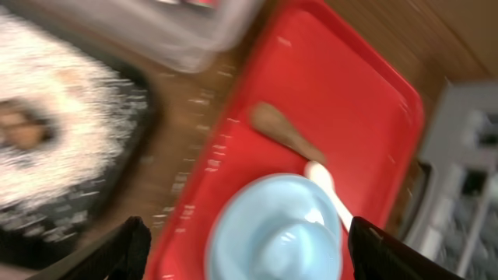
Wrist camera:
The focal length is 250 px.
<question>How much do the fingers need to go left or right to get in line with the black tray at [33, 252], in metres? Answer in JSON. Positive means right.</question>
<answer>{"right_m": -0.192}</answer>
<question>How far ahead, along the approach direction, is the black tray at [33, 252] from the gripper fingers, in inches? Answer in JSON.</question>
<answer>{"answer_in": 3.4}</answer>
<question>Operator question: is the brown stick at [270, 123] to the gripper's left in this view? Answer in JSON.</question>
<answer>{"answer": false}</answer>
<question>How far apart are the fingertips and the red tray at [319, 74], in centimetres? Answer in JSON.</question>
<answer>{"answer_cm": 29.3}</answer>
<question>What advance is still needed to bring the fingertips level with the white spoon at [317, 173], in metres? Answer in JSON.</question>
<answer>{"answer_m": 0.208}</answer>
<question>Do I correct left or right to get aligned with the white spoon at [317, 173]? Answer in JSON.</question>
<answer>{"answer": "right"}</answer>
